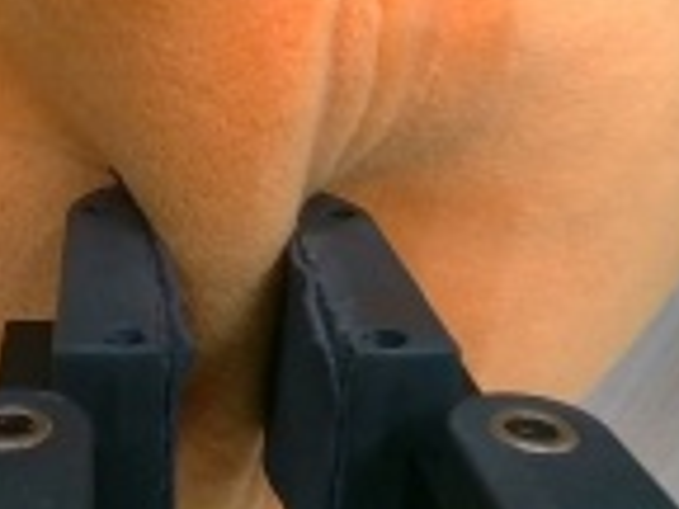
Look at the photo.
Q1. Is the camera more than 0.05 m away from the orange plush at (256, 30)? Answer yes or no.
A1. Yes

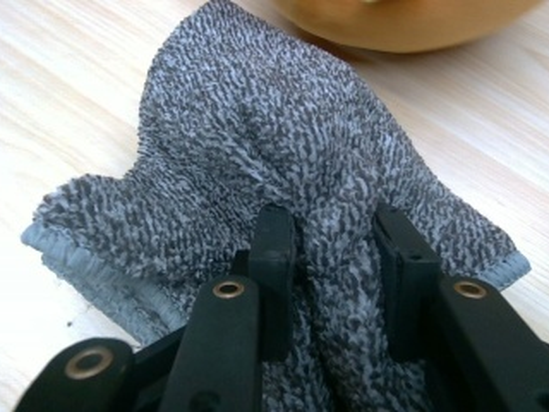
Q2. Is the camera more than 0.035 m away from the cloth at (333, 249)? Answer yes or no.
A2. Yes

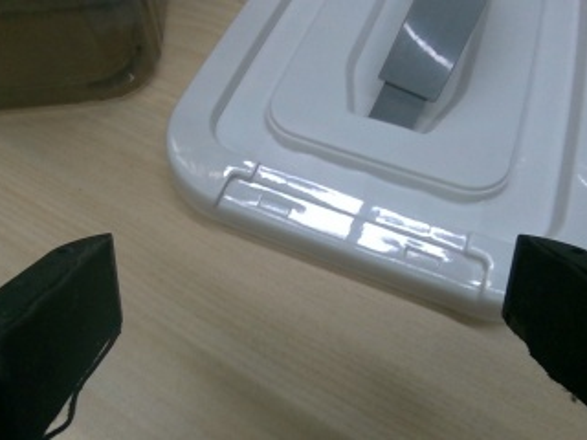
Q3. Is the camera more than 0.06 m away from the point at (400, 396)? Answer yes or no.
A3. Yes

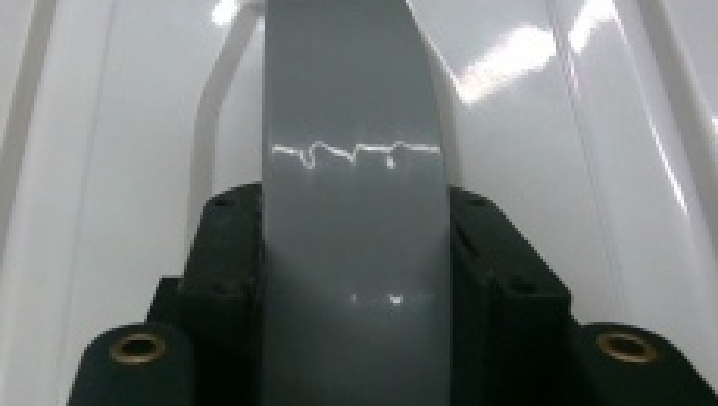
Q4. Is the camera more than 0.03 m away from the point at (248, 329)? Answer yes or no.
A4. Yes

